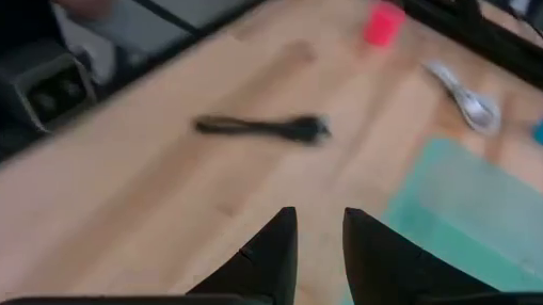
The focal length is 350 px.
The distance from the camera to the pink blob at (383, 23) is 0.407 metres.
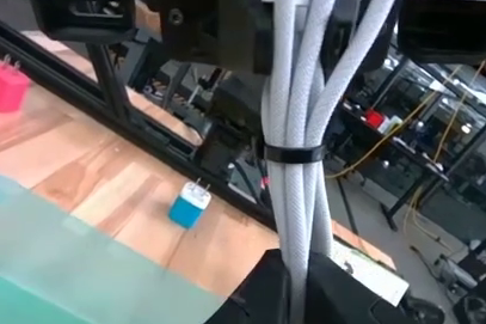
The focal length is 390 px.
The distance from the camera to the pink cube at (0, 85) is 0.394 metres.
